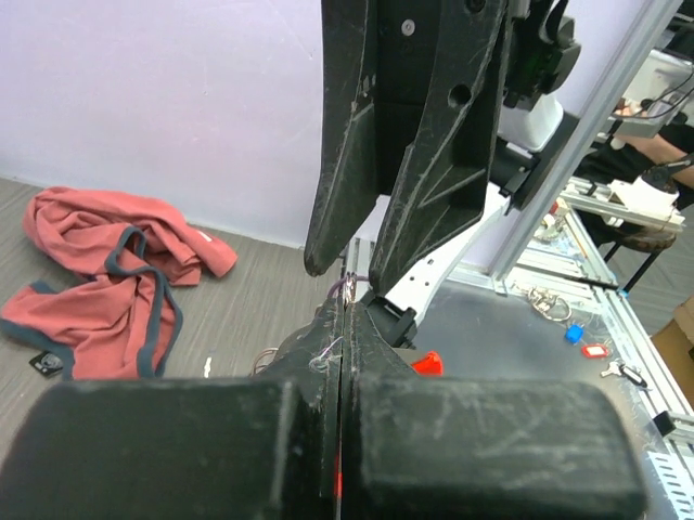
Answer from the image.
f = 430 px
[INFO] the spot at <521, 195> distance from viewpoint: 0.509 m
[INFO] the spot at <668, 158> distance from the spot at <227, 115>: 1.228 m
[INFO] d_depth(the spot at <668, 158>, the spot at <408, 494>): 1.170 m
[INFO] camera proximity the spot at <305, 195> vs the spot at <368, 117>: The spot at <368, 117>
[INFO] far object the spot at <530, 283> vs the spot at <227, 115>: The spot at <530, 283>
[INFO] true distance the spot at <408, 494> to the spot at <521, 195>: 0.530 m
